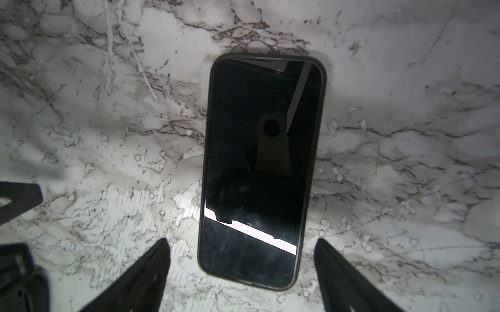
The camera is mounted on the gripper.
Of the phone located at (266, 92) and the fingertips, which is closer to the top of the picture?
The phone located at (266, 92).

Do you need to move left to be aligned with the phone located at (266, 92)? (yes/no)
No.

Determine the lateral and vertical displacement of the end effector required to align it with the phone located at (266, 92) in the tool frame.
0.018 metres right, 0.067 metres up.

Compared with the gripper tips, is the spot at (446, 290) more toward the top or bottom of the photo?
Bottom.

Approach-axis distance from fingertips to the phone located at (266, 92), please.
0.059 metres.

